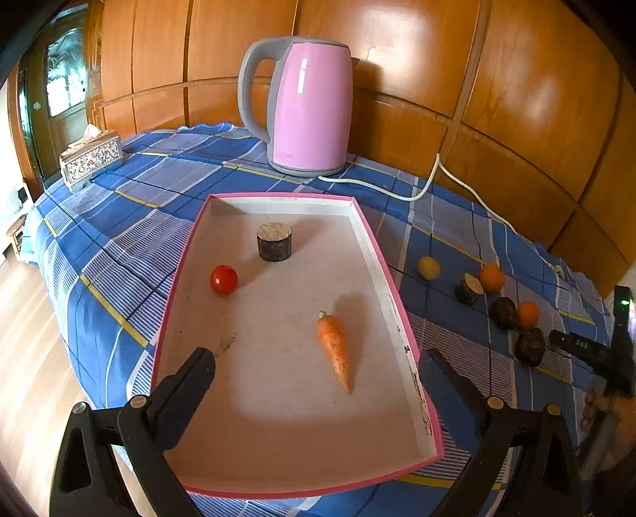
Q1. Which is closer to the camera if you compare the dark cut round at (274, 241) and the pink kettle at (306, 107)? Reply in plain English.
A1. Of the dark cut round at (274, 241) and the pink kettle at (306, 107), the camera is closer to the dark cut round.

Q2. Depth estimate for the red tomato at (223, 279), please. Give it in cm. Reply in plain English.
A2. The distance between the lens and the red tomato at (223, 279) is 19.6cm.

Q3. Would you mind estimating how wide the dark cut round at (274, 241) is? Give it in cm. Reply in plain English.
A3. The dark cut round at (274, 241) has a width of 3.2cm.

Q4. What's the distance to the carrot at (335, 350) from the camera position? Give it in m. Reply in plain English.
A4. The carrot at (335, 350) lies at roughly 0.171m from the camera.

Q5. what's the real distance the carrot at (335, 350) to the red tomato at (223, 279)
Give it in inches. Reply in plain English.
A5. The distance separating the carrot at (335, 350) and the red tomato at (223, 279) is roughly 4.2in.

